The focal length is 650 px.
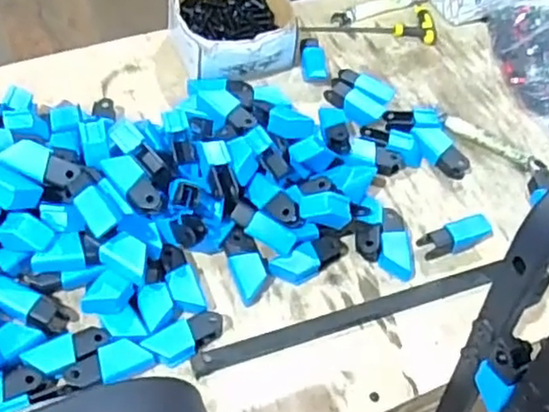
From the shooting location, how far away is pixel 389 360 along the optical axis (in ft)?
2.280

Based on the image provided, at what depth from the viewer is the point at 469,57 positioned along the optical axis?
1.010 metres

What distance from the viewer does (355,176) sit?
765mm

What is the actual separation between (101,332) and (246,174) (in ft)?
0.758

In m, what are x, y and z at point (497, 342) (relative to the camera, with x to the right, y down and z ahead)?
(0.194, 0.119, 0.580)

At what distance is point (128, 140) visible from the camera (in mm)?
706

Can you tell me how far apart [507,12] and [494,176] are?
344 mm

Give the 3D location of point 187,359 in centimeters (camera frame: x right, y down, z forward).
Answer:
(-8.8, 15.5, 65.9)

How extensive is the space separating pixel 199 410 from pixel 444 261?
458 mm

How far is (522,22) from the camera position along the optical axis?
3.362 feet

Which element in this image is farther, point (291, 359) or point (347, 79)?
point (347, 79)

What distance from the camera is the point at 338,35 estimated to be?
1005 mm

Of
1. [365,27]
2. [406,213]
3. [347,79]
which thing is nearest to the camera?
[406,213]

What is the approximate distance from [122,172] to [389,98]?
0.401 m

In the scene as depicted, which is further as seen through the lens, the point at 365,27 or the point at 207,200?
the point at 365,27

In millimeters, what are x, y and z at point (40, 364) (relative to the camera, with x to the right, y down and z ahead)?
(-229, 155, 630)

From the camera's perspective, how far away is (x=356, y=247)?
760 mm

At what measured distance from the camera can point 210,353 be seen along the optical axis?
670mm

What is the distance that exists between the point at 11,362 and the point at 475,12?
83.8cm

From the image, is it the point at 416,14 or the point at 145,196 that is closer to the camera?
the point at 145,196

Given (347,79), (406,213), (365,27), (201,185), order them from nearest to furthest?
(201,185)
(406,213)
(347,79)
(365,27)

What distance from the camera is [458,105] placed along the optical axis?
3.044ft

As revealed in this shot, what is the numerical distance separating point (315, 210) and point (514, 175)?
0.309 meters
